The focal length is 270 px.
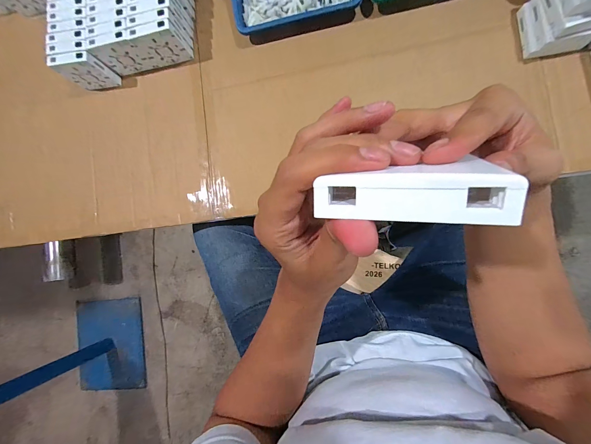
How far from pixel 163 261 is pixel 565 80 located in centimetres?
151.9

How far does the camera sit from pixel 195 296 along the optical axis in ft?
4.27

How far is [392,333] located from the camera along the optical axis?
37.7cm

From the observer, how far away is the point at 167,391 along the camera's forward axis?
130.0 centimetres

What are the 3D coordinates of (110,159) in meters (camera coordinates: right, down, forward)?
(-0.411, -0.139, 0.591)

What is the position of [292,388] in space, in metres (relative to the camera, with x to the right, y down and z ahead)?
(-0.004, 0.183, 0.294)

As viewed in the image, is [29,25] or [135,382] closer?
[29,25]

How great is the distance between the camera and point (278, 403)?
0.956 feet

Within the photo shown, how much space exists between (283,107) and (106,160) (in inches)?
16.12

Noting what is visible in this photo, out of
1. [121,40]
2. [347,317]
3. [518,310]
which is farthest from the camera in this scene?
[121,40]

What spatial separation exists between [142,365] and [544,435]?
1603mm

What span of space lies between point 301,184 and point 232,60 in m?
0.55

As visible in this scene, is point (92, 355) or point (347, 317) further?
point (92, 355)

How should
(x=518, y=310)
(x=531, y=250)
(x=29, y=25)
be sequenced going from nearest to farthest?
(x=531, y=250) < (x=518, y=310) < (x=29, y=25)

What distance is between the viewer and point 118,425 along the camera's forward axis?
1314 millimetres

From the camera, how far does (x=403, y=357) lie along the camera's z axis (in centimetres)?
34.9

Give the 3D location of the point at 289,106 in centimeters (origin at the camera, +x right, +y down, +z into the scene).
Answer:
(-1.2, -23.1, 53.2)

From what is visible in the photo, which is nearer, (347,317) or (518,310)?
(518,310)

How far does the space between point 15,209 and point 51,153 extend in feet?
0.52

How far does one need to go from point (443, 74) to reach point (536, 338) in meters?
0.45

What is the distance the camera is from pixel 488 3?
18.53 inches

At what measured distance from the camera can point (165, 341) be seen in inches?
51.73

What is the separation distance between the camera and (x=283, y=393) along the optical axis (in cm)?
29.0
